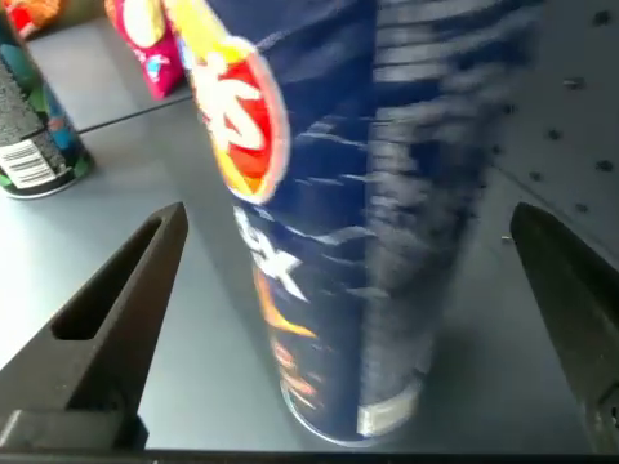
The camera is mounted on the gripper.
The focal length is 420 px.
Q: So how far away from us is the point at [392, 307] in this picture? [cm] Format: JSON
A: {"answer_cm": 10.3}
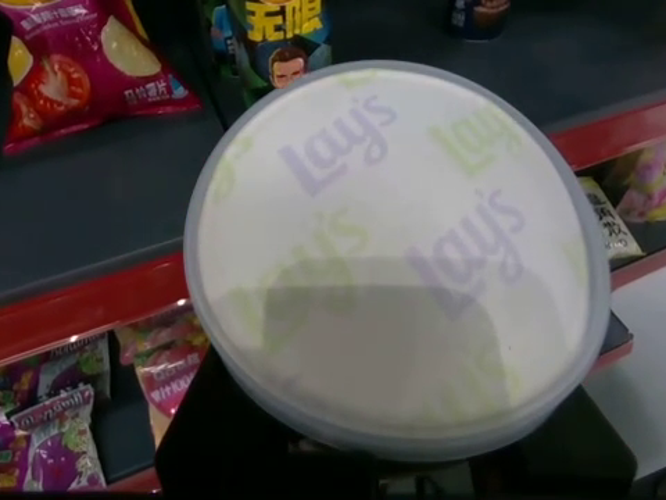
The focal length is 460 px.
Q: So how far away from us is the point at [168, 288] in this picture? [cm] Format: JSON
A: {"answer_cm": 31.6}
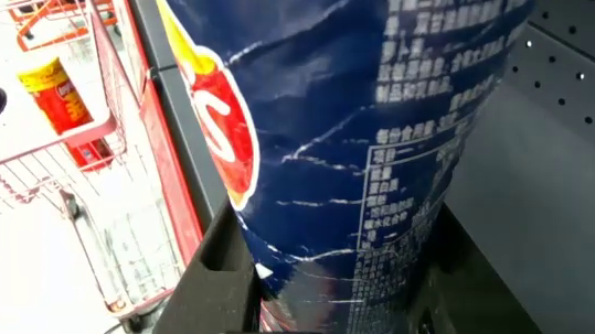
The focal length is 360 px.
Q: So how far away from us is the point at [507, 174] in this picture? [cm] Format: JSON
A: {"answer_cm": 25.2}
